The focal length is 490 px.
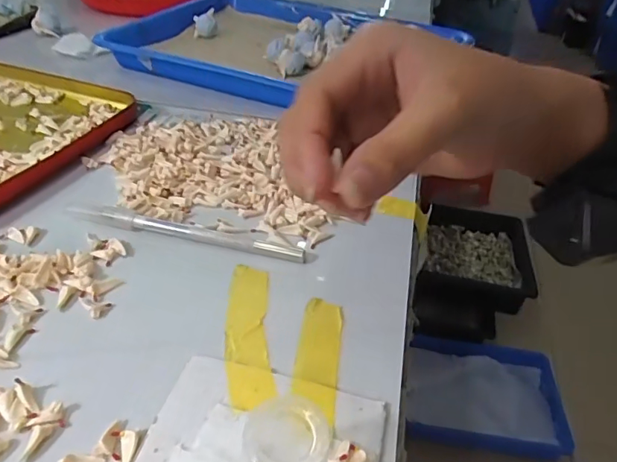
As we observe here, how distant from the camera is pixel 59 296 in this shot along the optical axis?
0.808ft

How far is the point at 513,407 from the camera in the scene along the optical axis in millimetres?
1042

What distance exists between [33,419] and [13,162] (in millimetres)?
210

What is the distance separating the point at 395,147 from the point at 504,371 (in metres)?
1.069

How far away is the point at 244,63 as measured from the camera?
53.0cm

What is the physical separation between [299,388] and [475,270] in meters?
1.122

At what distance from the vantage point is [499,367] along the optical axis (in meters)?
1.112

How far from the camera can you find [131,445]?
0.187 metres

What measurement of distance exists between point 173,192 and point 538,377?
1.039 m

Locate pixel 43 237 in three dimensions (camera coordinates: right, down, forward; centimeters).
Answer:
(-15.6, 0.4, 28.7)

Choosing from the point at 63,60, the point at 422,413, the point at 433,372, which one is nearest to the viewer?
the point at 63,60

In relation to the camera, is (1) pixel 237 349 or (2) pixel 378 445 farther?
(1) pixel 237 349

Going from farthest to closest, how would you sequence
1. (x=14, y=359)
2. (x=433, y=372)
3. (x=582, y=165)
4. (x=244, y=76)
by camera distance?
(x=433, y=372)
(x=244, y=76)
(x=582, y=165)
(x=14, y=359)

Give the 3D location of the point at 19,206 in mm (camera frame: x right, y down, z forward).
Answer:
(-178, -15, 301)

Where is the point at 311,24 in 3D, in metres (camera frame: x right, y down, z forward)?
(0.003, -0.234, 0.551)

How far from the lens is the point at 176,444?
188mm

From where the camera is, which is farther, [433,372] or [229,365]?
[433,372]

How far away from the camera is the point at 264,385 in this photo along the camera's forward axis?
210 mm

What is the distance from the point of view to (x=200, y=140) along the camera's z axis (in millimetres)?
373

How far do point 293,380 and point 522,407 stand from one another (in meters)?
0.998

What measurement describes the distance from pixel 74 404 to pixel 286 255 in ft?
0.416

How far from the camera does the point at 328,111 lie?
0.619 ft

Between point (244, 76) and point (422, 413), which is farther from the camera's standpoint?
point (422, 413)
